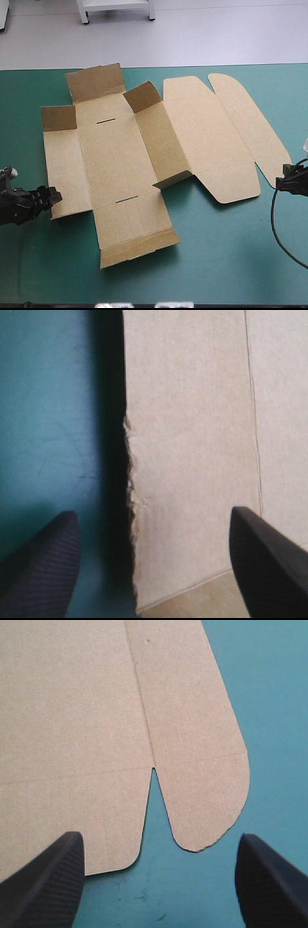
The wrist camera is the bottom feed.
the box at pixel (55,722) forward separation from the jaw tips along the gripper's pointing direction - 25.3 cm
L/R of the box at pixel (55,722) w.r.t. gripper - left
